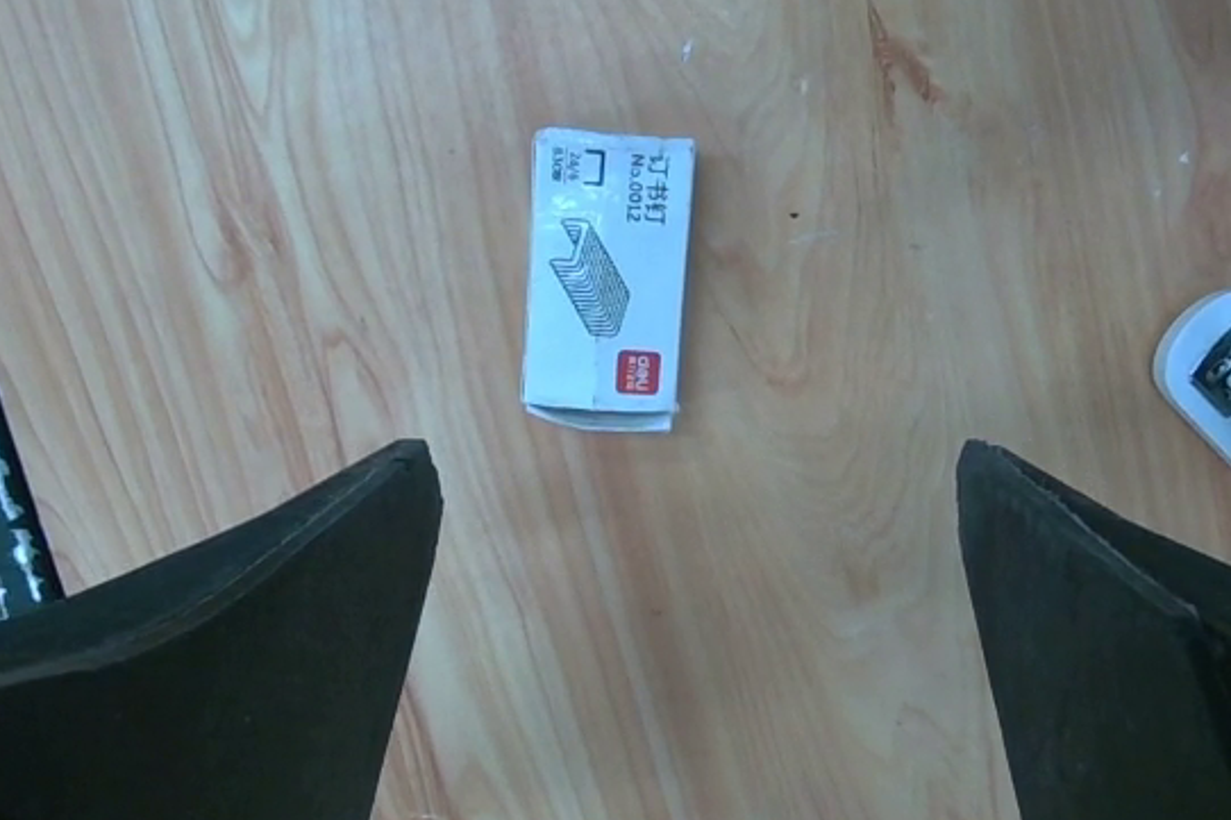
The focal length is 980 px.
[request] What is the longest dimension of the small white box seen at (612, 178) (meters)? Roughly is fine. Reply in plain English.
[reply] It measures roughly 0.06 m.
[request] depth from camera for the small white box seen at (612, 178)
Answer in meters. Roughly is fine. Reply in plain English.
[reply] Its depth is about 0.19 m.
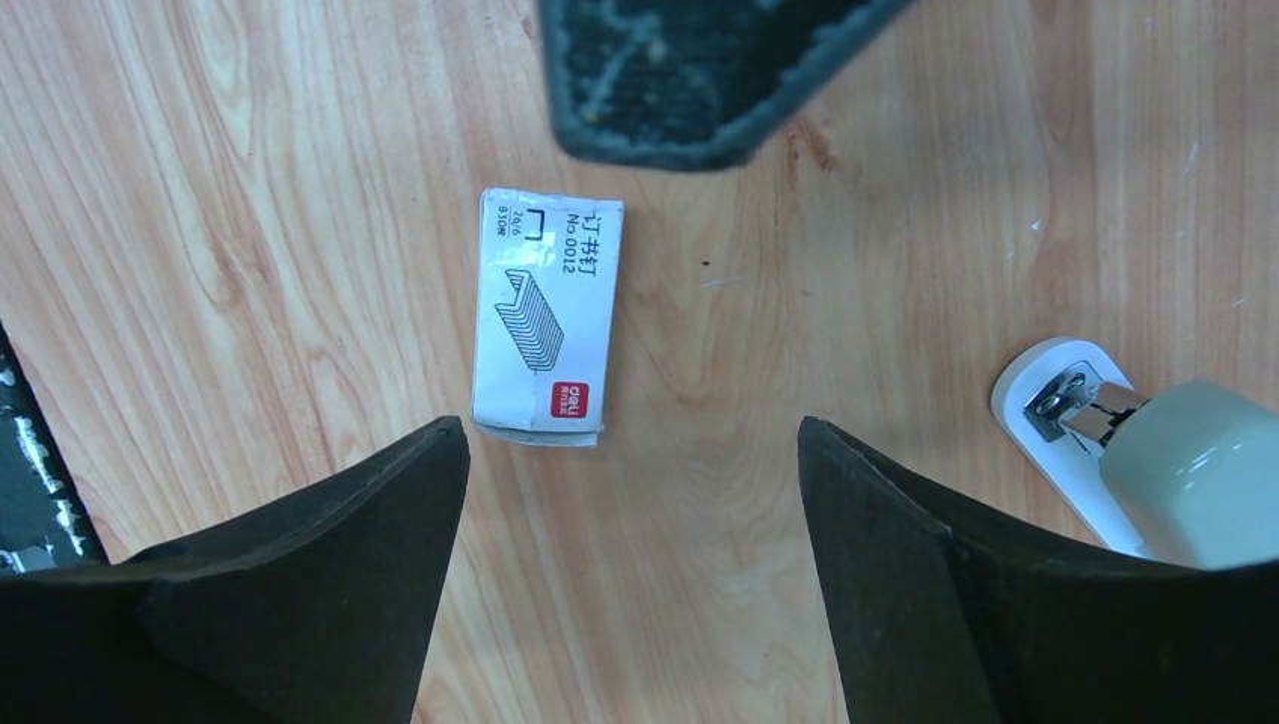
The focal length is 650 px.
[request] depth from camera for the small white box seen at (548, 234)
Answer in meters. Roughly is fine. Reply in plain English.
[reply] Its depth is about 0.14 m.
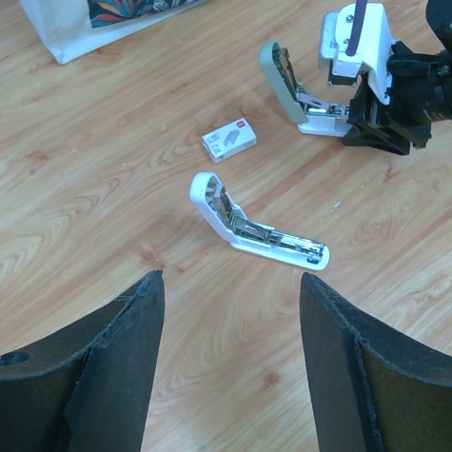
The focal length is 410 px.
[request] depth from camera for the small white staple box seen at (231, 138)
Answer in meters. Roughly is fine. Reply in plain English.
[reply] Its depth is about 0.46 m.
